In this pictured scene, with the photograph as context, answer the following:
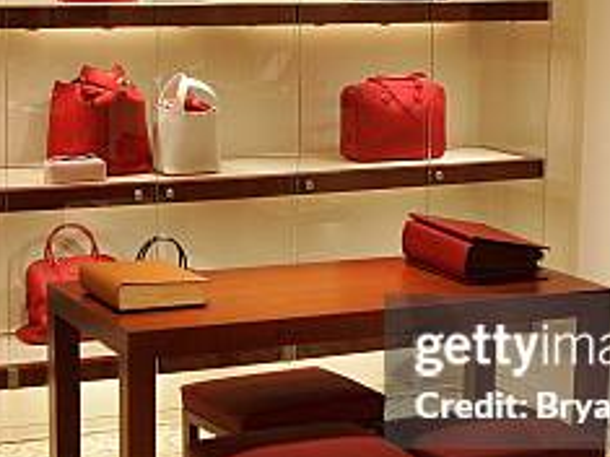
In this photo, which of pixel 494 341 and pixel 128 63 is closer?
pixel 494 341

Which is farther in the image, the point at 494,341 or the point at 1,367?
the point at 1,367

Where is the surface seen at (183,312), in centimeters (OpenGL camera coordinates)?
(-26, -18, -360)

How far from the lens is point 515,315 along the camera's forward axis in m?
3.83

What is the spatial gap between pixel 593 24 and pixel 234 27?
1.13 m

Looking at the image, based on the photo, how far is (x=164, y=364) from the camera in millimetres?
4833

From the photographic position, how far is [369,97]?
546 centimetres

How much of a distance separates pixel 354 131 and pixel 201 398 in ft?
5.67

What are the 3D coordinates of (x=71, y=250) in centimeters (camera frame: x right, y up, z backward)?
(-71, -7, -519)

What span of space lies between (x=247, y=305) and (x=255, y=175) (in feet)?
5.33

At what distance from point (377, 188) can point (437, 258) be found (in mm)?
1467

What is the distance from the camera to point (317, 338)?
3.63m

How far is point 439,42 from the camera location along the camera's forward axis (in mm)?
5756

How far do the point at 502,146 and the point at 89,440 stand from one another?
1.70 metres

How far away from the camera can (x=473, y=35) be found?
19.1 feet

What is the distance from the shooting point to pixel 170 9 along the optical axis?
5117mm

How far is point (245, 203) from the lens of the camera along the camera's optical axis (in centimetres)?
541

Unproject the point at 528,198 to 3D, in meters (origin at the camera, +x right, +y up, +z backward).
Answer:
(0.74, 0.10, -5.70)

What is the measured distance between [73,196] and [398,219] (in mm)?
1171

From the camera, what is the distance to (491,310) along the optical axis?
3831mm
